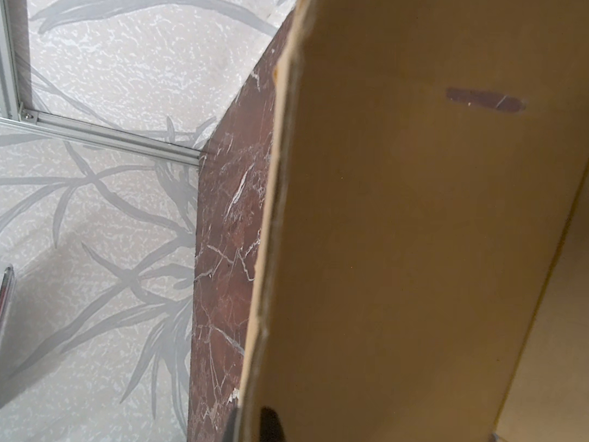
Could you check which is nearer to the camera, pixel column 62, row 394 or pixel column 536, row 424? pixel column 536, row 424
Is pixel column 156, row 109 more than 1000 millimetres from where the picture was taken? no
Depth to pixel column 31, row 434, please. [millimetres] 586
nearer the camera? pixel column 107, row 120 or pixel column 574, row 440 pixel column 574, row 440
